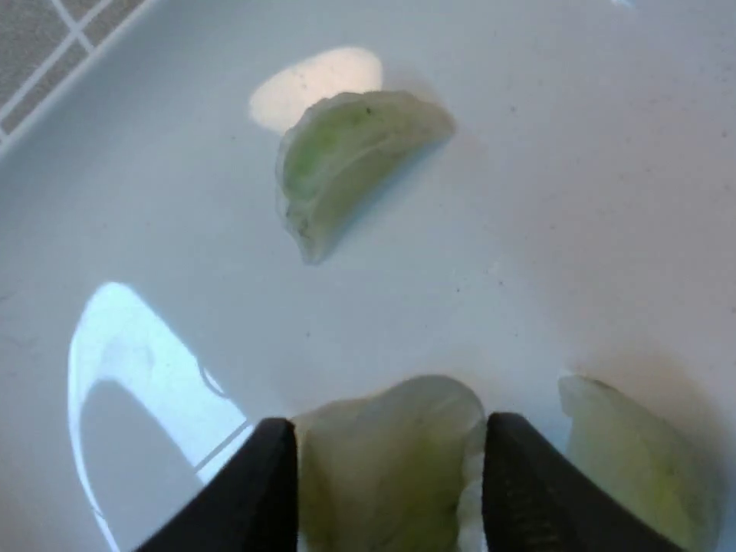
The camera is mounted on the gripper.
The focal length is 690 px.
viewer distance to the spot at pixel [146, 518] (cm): 20.2
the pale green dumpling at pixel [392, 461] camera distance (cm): 10.8
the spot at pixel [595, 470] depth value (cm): 14.9
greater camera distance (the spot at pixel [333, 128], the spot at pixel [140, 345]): spot at pixel [140, 345]
